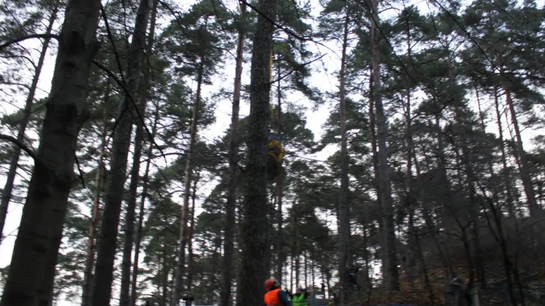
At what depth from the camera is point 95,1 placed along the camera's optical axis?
2.79m

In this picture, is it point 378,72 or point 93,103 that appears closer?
point 93,103

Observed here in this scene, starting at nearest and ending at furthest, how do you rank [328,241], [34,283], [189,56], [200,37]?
[34,283]
[200,37]
[189,56]
[328,241]

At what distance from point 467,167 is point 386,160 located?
171 inches

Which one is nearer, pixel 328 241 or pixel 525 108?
pixel 525 108

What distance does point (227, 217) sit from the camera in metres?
15.7

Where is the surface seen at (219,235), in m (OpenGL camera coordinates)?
(-3.79, -5.96, -31.61)

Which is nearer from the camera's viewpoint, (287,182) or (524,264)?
(524,264)

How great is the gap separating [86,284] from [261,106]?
14.7 metres

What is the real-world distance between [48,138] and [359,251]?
2658 centimetres

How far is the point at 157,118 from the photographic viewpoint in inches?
674

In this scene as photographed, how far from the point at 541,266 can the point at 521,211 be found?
6.08 ft

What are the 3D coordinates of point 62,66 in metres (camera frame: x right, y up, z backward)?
(-1.23, 0.51, -2.60)

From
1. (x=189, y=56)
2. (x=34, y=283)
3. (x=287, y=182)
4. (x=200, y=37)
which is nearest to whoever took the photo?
(x=34, y=283)

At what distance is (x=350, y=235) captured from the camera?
2917 cm

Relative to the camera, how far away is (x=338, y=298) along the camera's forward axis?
17.5 metres

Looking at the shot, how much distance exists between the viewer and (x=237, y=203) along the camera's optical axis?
57.7 feet

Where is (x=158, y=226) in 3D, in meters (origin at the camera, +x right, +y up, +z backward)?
(-7.73, -5.00, -29.81)

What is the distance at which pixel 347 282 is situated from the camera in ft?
57.6

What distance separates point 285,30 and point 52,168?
1.90 m

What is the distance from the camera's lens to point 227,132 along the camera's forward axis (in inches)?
695

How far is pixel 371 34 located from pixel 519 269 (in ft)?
29.9

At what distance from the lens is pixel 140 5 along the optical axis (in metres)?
8.17
